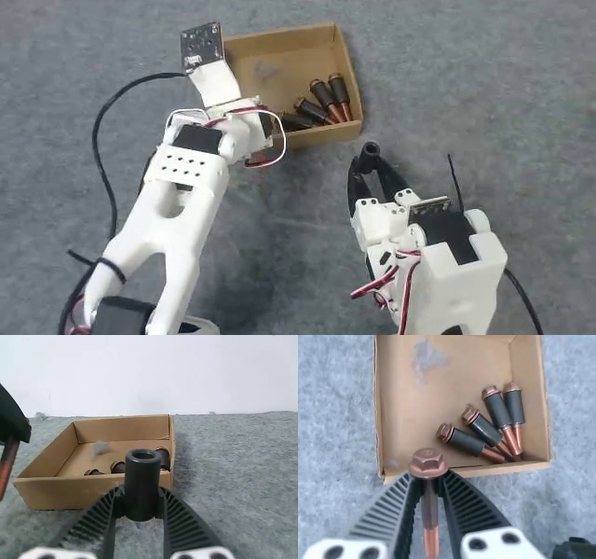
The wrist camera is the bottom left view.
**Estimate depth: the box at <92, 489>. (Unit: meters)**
0.204

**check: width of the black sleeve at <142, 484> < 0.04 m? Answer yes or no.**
yes

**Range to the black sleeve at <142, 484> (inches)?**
4.1

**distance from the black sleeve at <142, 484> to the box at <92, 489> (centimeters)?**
11.5

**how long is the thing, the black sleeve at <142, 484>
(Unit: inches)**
1.5

